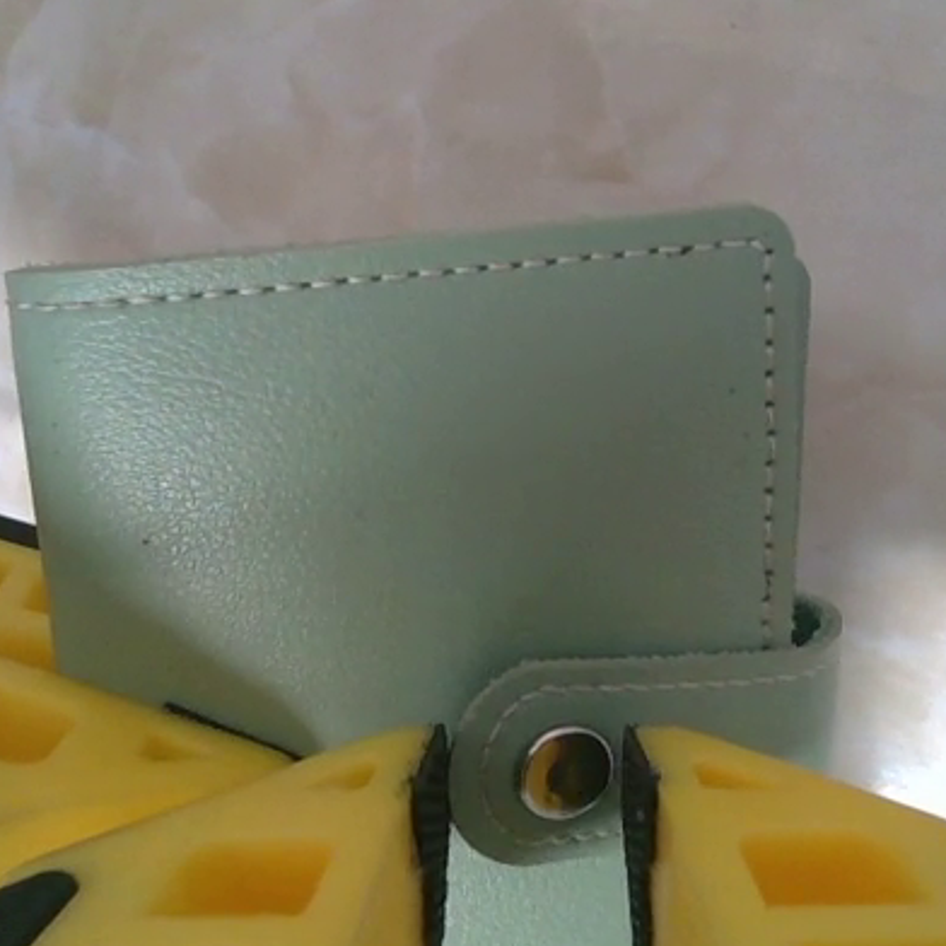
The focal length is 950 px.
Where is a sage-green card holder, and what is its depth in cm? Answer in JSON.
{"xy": [466, 481], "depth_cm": 9.0}
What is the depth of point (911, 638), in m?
0.121
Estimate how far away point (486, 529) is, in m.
0.091
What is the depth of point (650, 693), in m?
0.092
